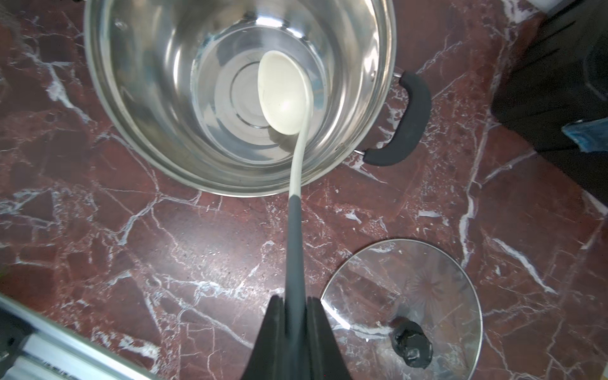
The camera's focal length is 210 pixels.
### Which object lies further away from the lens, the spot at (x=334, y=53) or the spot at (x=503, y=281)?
spot at (x=503, y=281)

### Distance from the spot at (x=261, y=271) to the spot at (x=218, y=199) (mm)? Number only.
111

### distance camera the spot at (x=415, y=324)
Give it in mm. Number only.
284

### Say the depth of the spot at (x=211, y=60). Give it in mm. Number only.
290

